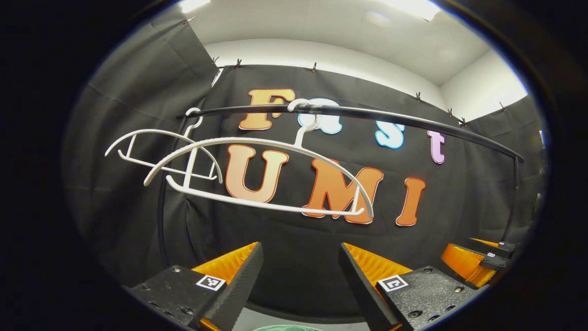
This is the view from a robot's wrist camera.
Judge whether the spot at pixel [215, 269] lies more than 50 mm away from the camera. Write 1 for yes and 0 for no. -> 1
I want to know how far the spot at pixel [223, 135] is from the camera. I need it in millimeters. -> That's 918 mm.
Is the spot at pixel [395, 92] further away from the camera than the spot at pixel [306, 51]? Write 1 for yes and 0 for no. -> 0
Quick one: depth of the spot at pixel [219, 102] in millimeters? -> Maybe 987 mm.
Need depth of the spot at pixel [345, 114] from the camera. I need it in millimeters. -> 254 mm, roughly.
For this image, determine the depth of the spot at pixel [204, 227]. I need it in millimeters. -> Depth: 817 mm.
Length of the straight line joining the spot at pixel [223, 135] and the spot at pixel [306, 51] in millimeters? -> ~1753 mm
